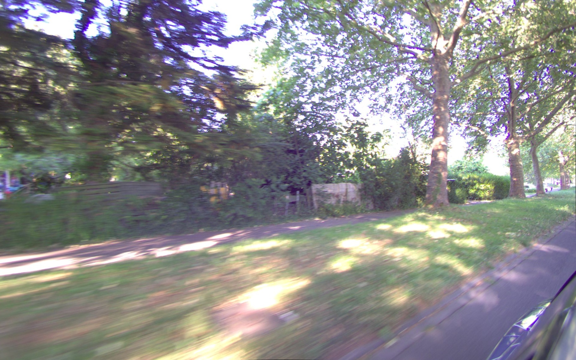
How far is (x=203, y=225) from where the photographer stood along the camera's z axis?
11.0 m

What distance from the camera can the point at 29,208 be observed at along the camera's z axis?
777 cm

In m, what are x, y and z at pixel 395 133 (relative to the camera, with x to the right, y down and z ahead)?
(8.84, -3.31, 23.63)

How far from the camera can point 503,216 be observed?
1005 centimetres

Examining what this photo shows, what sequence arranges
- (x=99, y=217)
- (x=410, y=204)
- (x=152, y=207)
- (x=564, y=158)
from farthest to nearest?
1. (x=564, y=158)
2. (x=410, y=204)
3. (x=152, y=207)
4. (x=99, y=217)

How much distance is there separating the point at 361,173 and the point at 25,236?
17281mm

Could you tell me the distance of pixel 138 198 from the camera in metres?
9.34

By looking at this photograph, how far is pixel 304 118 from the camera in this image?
19.8 m

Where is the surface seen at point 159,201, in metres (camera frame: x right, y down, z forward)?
(-4.13, 0.80, 9.84)

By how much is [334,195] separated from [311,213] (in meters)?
2.49

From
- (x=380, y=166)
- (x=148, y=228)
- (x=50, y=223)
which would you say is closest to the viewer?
(x=50, y=223)

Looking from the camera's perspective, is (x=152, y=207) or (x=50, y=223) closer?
(x=50, y=223)

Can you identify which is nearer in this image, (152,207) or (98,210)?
(98,210)

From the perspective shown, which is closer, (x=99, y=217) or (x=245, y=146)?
(x=99, y=217)

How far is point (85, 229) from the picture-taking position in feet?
27.7

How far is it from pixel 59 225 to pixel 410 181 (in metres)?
20.2

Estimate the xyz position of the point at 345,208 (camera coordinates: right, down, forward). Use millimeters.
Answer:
(3422, 1715, 16629)

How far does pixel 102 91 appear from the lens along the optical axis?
6.50 metres

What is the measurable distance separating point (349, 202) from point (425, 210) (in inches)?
258

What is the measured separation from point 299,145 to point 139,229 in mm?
11731

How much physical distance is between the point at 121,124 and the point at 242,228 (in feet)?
17.7

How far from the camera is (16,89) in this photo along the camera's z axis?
10.5 meters

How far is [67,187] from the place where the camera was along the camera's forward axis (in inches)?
361
